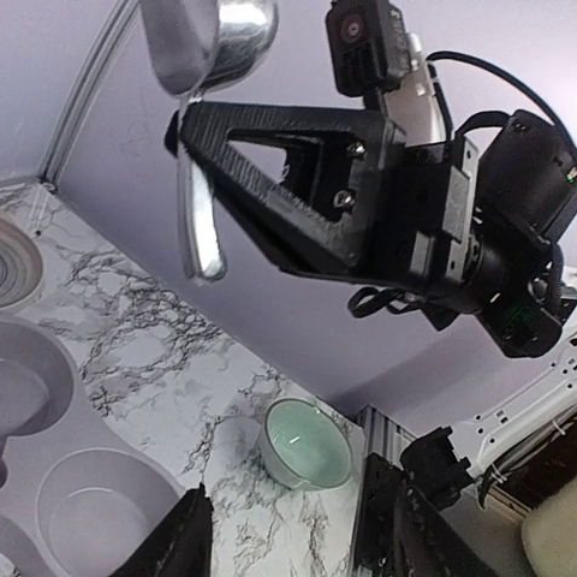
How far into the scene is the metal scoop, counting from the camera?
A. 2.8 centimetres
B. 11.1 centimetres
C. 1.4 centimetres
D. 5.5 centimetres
B
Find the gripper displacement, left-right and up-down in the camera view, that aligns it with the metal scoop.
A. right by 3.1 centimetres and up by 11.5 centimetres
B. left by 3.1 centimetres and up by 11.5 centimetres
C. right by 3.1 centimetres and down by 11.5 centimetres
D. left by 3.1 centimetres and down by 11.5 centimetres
B
